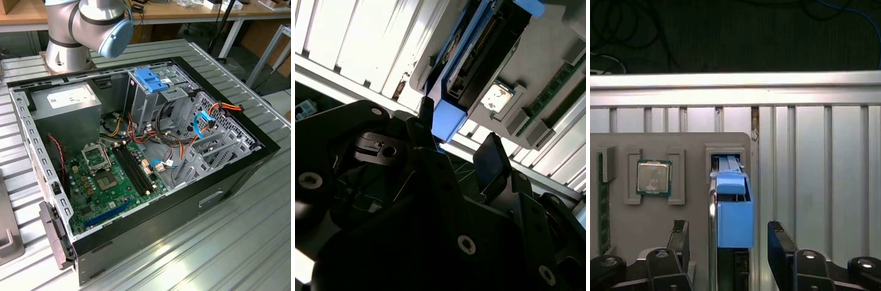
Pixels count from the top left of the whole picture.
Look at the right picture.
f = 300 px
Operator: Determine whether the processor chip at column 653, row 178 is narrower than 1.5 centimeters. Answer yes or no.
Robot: No
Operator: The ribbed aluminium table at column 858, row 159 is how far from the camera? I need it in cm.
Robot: 32.4 centimeters
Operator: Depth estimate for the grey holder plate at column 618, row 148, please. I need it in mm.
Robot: 322 millimeters
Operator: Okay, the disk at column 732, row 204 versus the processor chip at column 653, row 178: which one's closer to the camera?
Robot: The disk
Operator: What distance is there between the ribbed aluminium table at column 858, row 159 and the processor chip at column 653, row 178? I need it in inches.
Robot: 8.8 inches
